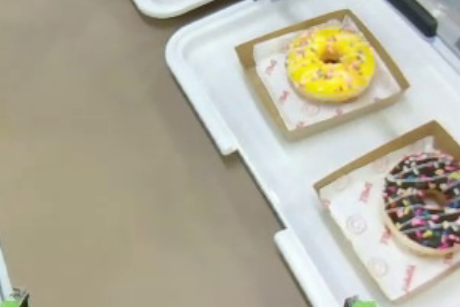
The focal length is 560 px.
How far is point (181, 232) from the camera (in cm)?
51.8
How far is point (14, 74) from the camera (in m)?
0.686
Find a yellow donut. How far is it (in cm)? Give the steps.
Pixel: (331, 59)
Endpoints: (287, 64), (374, 64)
Size in pixels = 374 − 287 = 87 px
Physical size ≈ 9.0 cm
Depth = focal length × physical size ÷ size in pixels = 560 × 9.0 ÷ 87 = 57.9 cm
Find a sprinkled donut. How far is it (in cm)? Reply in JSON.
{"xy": [432, 193], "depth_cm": 43.6}
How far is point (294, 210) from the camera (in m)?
0.498
